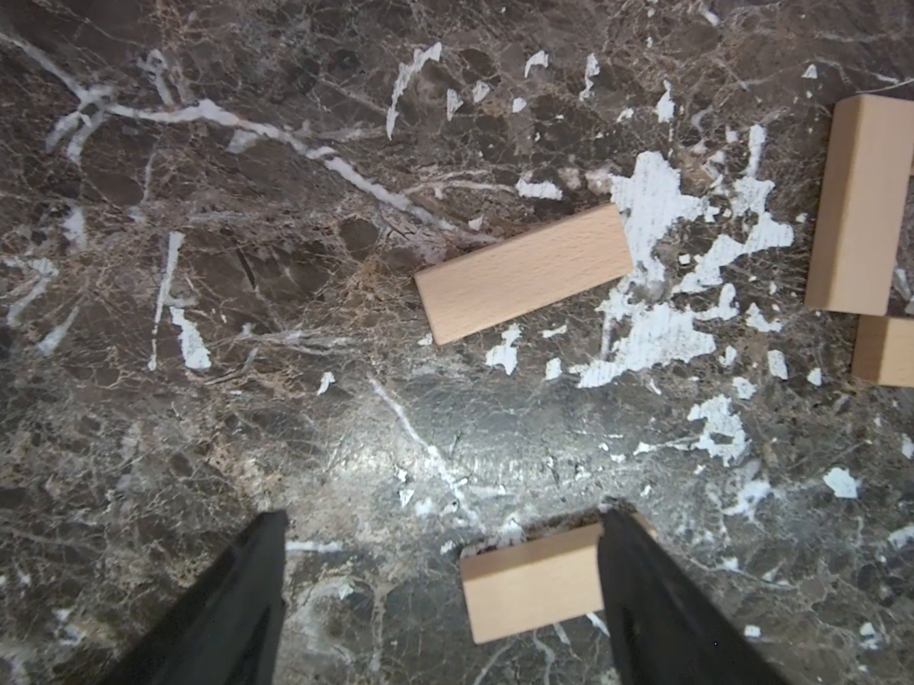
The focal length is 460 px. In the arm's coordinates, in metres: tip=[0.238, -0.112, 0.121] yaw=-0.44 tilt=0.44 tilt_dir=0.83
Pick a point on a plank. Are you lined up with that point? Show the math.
Plank: at (910, 353)
Spot straight below the gripper: (409, 388)
Offset right in the image ≈ 0.229 m
Offset up in the image ≈ 0.014 m
Image right, in the arm's axes = (cos(yaw), sin(yaw)) = (cos(-0.44), sin(-0.44)) = (0.905, -0.426)
Image up, in the arm's axes = (-sin(yaw), cos(yaw)) = (0.426, 0.905)
Move = offset right × image right + offset up × image up = 0.229 × (0.905, -0.426) + 0.014 × (0.426, 0.905) = (0.213, -0.085) m
Goal = tip + move = (0.238, -0.112) + (0.213, -0.085) = (0.451, -0.197) m
Length of the move = √(0.213² + (-0.085)²) = 0.229 m
Lined up (within 0.02 m)? 0.229 ≥ 0.02, so no
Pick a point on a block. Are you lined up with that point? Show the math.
Block: at (569, 256)
Spot straight below the gripper: (409, 388)
Offset right in the image ≈ 0.066 m
Offset up in the image ≈ 0.055 m
Image right, in the arm's axes = (cos(yaw), sin(yaw)) = (cos(-0.44), sin(-0.44)) = (0.905, -0.426)
Image up, in the arm's axes = (-sin(yaw), cos(yaw)) = (0.426, 0.905)
Move = offset right × image right + offset up × image up = 0.066 × (0.905, -0.426) + 0.055 × (0.426, 0.905) = (0.083, 0.022) m
Goal = tip + move = (0.238, -0.112) + (0.083, 0.022) = (0.321, -0.090) m
Length of the move = √(0.083² + 0.022²) = 0.086 m
Lined up (within 0.02 m)? 0.086 ≥ 0.02, so no
